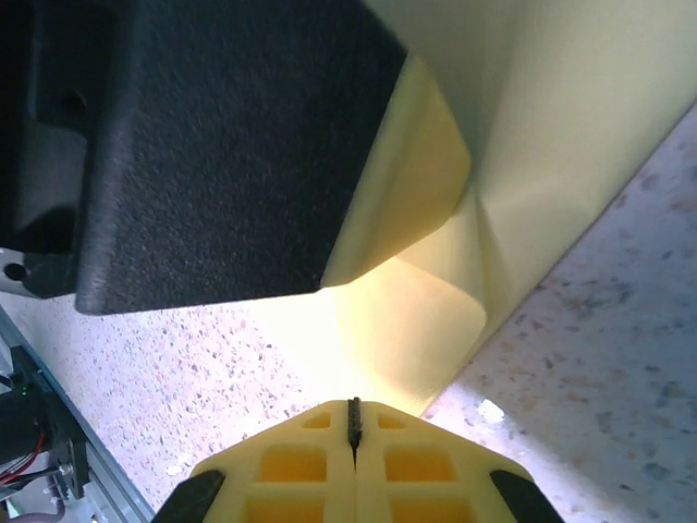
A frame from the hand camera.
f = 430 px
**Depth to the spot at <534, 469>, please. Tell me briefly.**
About 94 mm from the camera.

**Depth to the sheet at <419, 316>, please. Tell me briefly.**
About 107 mm from the camera.

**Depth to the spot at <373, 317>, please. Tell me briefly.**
About 118 mm from the camera.

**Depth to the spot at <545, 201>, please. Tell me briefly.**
About 83 mm from the camera.

